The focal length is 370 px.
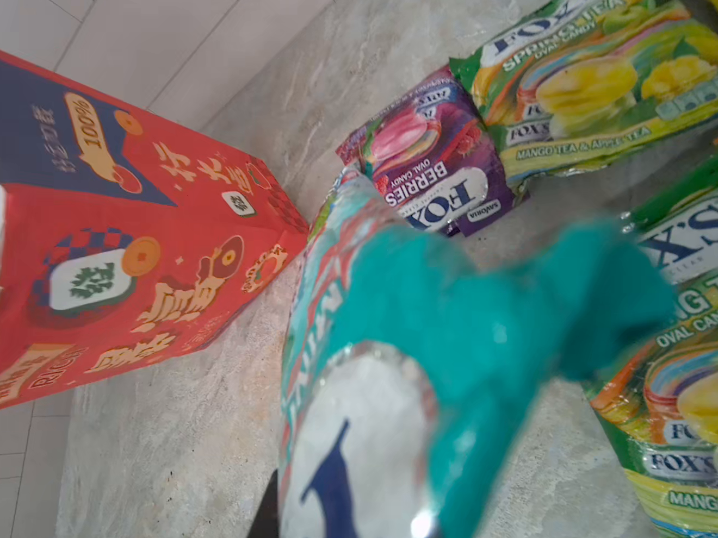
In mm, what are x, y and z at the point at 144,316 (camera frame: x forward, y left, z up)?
(280, 172, -36)

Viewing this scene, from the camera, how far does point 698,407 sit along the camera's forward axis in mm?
190

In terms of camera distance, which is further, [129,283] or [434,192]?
[434,192]

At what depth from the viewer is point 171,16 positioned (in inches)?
19.25

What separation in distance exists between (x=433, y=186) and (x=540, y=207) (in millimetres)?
80

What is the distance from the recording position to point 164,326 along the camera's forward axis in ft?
1.035

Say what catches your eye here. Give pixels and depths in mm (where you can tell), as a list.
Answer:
- teal packet (477,335)
- bag (121,266): 232 mm

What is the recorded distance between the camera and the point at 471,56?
0.312 metres

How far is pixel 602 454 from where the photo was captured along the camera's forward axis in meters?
0.227

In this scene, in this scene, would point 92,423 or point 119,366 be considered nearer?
point 119,366

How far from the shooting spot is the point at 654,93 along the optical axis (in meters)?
0.224

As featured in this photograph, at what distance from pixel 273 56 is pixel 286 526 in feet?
2.053

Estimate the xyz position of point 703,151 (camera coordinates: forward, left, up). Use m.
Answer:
(0.235, -0.206, 0.066)

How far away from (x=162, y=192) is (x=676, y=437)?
327mm

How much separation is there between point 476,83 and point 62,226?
0.296 meters

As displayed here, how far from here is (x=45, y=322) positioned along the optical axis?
0.213 m

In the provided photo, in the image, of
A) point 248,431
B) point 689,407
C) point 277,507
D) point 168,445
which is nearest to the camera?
point 277,507

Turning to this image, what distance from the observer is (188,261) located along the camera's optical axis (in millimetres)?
281
